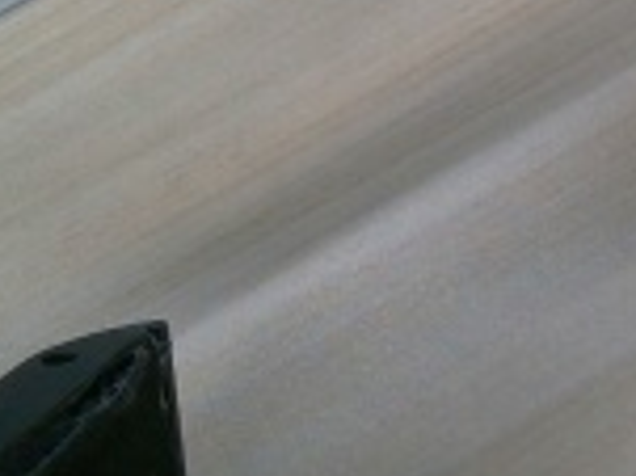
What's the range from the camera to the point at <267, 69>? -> Maybe 14.5 centimetres.
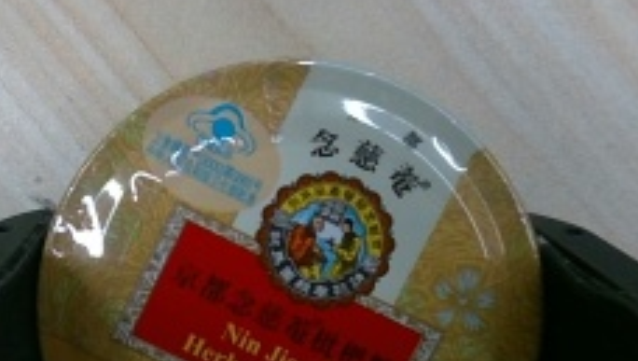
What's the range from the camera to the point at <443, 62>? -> Maybe 10.9 centimetres.
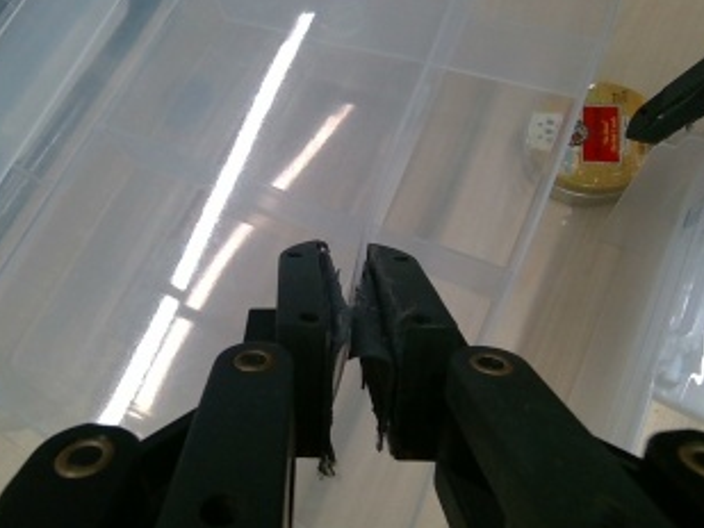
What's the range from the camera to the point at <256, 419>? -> Maybe 6.0 centimetres.
